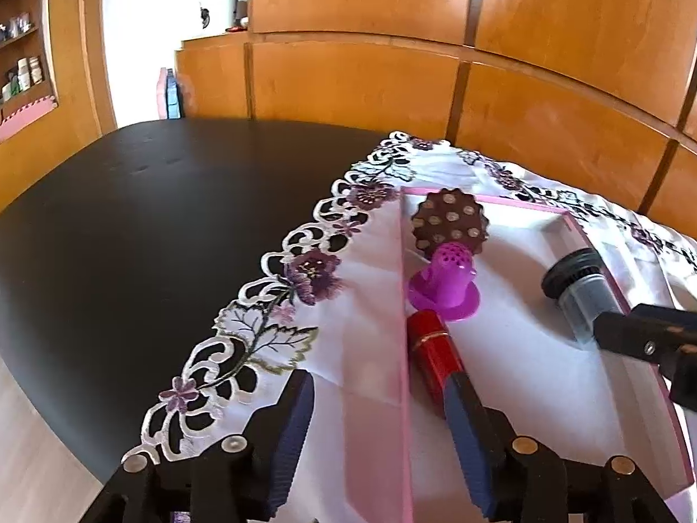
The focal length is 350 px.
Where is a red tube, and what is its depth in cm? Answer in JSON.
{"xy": [437, 356], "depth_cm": 19.5}
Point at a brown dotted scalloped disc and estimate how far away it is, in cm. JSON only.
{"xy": [448, 227], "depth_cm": 26.2}
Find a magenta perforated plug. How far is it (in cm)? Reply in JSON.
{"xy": [441, 283], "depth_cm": 24.0}
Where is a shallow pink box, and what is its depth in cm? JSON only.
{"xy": [491, 200], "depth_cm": 32.9}
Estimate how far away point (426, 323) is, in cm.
21.2
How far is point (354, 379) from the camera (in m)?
0.207
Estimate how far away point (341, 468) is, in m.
0.165
